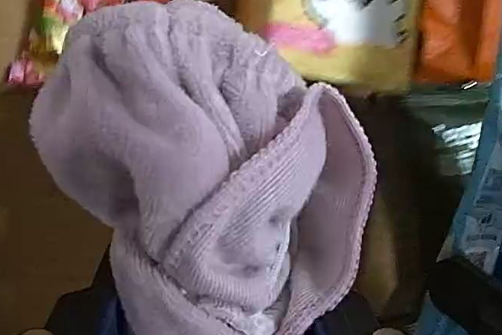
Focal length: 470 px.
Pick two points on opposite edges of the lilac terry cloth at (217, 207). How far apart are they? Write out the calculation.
True size ≈ 5.1 cm
Opposite edges: (111, 245), (371, 154)
Apparent size = √((371 - 111)² + (245 - 154)²) = 275 px
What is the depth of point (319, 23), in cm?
14.8
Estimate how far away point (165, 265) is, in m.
0.078
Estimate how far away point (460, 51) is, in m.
0.168
